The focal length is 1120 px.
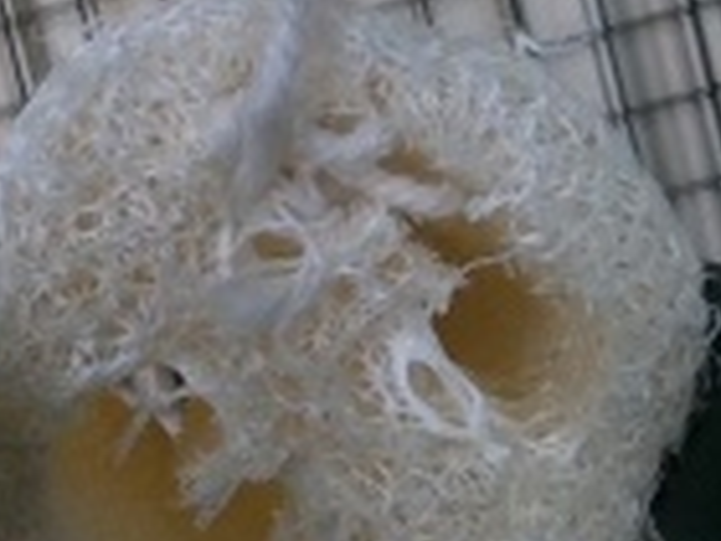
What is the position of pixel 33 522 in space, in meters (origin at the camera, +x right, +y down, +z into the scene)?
(-0.022, 0.017, 0.073)

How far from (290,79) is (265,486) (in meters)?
0.03

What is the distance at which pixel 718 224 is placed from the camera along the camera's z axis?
0.18 metres

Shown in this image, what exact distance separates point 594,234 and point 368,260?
0.046ft

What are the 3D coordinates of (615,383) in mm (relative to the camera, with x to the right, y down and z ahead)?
(16, 7, 77)

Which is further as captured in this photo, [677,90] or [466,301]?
[677,90]

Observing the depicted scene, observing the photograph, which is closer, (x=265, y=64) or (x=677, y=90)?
(x=265, y=64)

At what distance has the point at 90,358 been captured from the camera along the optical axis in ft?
0.23

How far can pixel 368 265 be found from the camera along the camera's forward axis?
2.78 inches

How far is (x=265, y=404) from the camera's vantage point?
7.2cm

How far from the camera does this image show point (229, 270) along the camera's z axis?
0.07 m

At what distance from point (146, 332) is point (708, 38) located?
0.13 meters

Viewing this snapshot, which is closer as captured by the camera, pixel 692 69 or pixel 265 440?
pixel 265 440

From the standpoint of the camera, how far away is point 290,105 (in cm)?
6.6

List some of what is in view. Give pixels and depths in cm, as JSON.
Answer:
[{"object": "loofah sponge", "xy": [316, 373], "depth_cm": 7.2}]

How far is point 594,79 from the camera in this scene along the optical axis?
179 mm

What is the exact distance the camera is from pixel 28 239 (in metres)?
0.07
